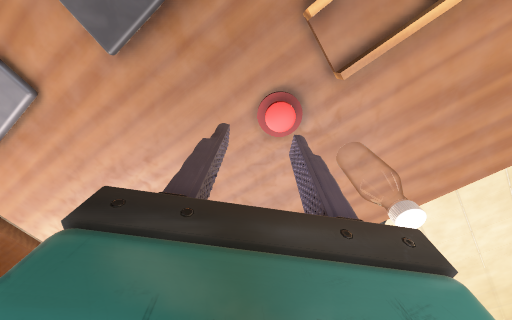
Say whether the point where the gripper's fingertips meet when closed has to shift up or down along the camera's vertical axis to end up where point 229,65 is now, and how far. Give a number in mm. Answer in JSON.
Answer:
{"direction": "up", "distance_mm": 136}

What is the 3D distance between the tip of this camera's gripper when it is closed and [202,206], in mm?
140

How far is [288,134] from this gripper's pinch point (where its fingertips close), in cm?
17.5

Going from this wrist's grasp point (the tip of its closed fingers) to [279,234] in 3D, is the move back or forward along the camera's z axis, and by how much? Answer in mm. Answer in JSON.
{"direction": "back", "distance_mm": 138}

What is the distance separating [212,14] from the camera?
30.2 centimetres

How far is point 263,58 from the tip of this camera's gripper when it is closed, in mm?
187

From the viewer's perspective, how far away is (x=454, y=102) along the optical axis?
1.133 ft

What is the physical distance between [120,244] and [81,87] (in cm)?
43.2

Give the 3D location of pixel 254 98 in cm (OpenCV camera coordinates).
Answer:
(-0.3, -10.8, 35.4)

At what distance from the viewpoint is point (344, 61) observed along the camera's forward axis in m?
0.313

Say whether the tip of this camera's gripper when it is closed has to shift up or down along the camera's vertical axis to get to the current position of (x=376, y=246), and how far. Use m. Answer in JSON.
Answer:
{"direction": "down", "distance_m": 0.051}

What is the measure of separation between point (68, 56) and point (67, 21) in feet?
0.171

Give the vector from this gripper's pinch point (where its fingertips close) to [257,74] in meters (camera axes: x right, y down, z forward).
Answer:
(-0.002, -0.123, 0.129)

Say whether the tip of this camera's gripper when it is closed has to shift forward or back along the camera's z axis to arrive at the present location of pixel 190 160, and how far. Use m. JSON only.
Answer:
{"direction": "back", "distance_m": 0.083}

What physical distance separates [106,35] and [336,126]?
0.394 m

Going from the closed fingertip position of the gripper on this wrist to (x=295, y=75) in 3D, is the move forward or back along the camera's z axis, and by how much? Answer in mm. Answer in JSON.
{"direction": "forward", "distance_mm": 128}

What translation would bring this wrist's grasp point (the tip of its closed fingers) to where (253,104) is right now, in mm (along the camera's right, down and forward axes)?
(-9, -79, 151)

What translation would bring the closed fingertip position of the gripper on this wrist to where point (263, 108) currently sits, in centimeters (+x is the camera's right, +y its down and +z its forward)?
(0.9, -7.0, 14.4)

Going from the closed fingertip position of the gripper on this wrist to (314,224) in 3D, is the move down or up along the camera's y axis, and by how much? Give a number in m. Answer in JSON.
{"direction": "down", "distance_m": 0.045}

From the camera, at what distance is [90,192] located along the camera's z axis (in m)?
0.459
